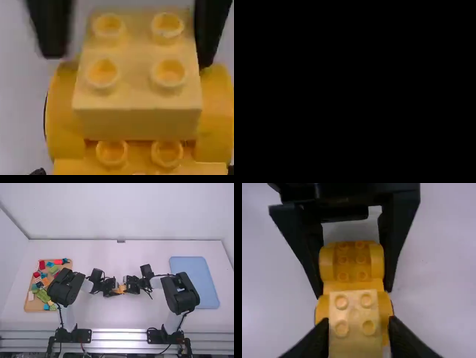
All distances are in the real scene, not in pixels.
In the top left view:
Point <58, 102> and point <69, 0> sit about 1.2 inches from each other.
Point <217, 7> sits 2.8 inches from the camera.
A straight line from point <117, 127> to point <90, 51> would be 0.9 inches long.
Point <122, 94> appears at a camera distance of 2.9 inches.
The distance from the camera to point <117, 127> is 3.2 inches.
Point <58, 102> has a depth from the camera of 3.5 inches.
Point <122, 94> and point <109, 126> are 0.4 inches apart.
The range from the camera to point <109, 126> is 3.2 inches.
